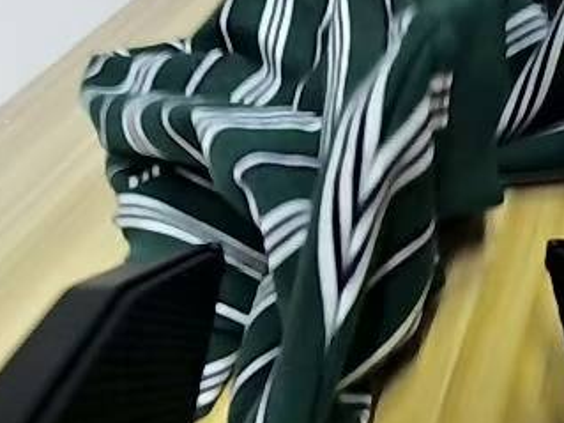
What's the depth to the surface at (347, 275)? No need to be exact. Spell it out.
Ten centimetres
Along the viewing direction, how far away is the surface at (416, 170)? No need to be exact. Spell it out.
Eleven centimetres
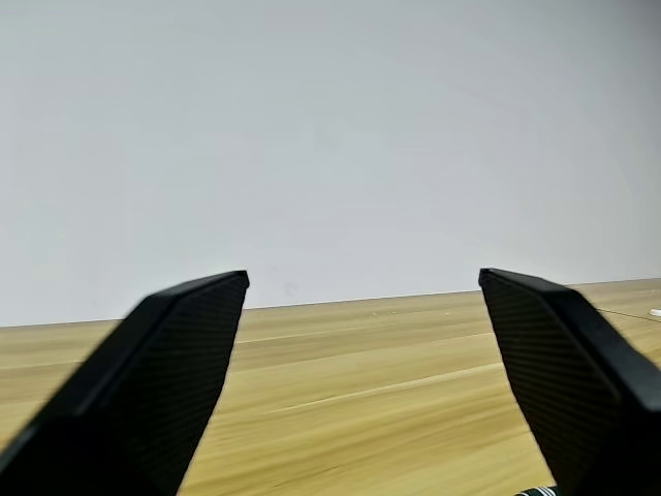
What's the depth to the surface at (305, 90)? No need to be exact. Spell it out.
Sixty centimetres
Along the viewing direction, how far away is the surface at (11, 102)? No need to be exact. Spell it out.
Forty-eight centimetres
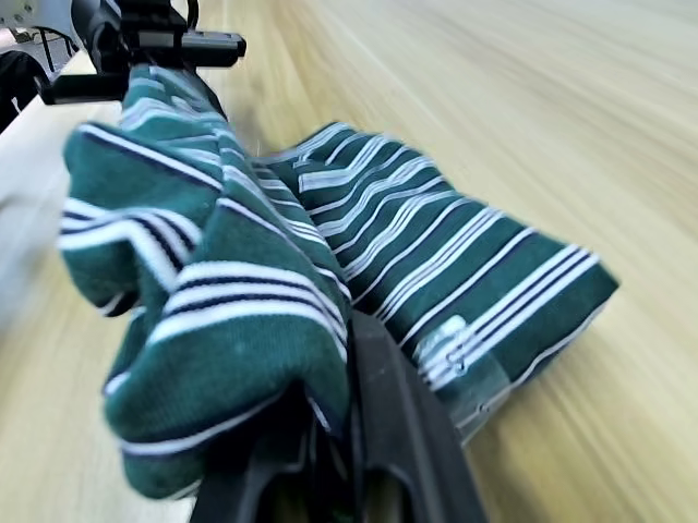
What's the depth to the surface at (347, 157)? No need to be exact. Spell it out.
Twenty centimetres
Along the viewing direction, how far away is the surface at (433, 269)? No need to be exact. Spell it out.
Eleven centimetres
